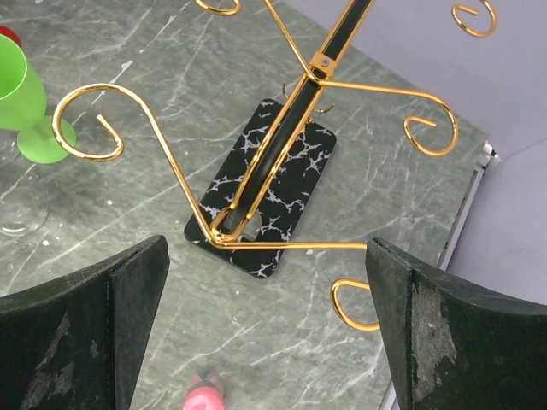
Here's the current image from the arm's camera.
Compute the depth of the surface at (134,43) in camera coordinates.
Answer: ~549 millimetres
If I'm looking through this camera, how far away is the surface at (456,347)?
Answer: ~74 millimetres
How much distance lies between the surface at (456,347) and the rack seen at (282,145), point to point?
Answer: ~186 millimetres
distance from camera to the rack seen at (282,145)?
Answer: ~241 millimetres
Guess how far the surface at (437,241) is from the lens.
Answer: ~562 millimetres
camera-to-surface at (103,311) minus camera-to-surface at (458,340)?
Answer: ~22 millimetres
